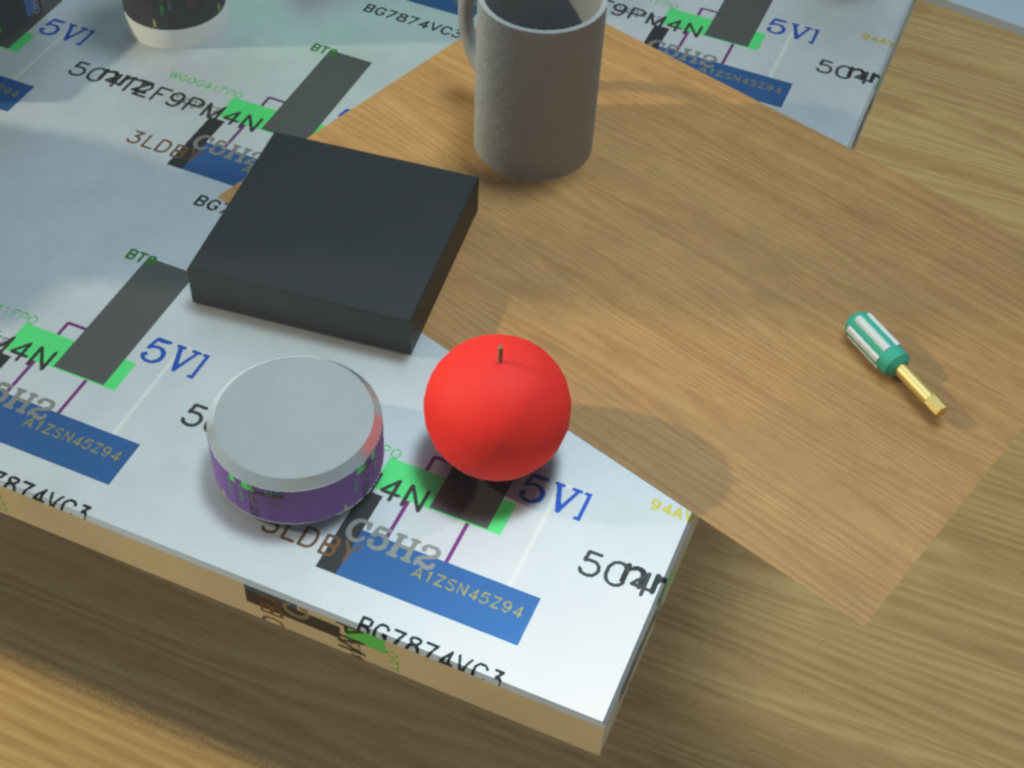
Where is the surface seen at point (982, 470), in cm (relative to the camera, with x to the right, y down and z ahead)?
(24.1, 4.4, 73.0)

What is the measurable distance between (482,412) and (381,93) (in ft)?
1.068

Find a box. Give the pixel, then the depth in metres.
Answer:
[336, 242], 0.782 metres

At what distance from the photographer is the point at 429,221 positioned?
79.6cm

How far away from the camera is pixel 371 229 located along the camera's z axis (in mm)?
790

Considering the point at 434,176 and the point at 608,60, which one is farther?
the point at 608,60

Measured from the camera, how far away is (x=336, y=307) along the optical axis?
75.3 centimetres

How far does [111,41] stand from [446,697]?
661mm

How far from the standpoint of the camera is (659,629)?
136.0cm

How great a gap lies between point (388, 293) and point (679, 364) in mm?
161

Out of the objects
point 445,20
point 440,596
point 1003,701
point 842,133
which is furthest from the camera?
point 1003,701

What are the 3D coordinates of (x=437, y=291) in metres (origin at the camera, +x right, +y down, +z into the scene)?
(-0.041, -0.051, 0.790)

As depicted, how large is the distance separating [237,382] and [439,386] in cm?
10.3

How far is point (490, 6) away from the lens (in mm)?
835

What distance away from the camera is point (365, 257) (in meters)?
0.775

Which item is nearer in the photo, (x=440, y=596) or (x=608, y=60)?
(x=440, y=596)

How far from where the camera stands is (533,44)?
0.790 metres

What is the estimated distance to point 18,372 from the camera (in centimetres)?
74.7
